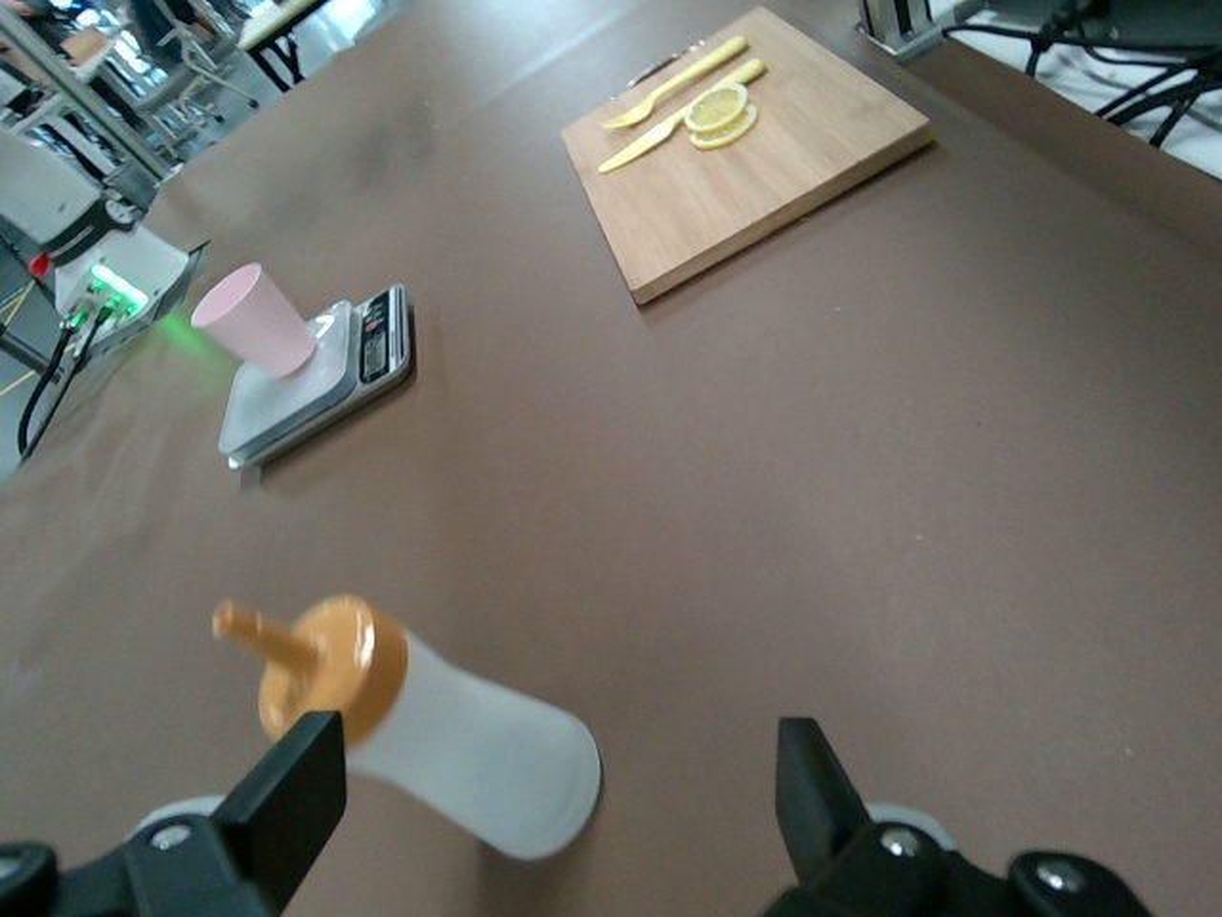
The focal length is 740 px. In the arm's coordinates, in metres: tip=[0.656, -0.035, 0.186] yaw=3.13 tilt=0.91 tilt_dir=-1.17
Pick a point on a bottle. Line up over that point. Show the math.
Bottle: pixel (503, 763)
Spot straight below the gripper: (801, 875)
Error right in the image: about -0.102 m
Error up in the image: about 0.042 m
Image right, in the arm's axes = (cos(yaw), sin(yaw)) = (cos(3.13), sin(3.13)) = (-1.000, 0.012)
Image up, in the arm's axes = (-sin(yaw), cos(yaw)) = (-0.012, -1.000)
Move = error right * image right + error up * image up = -0.102 * (-1.000, 0.012) + 0.042 * (-0.012, -1.000) = (0.101, -0.043) m
Goal = tip + move = (0.656, -0.035) + (0.101, -0.043) = (0.757, -0.078) m
Distance to move = sqrt(0.101^2 + (-0.043)^2) = 0.110 m
Lined up already (within 0.02 m)? 0.110 >= 0.02, so no
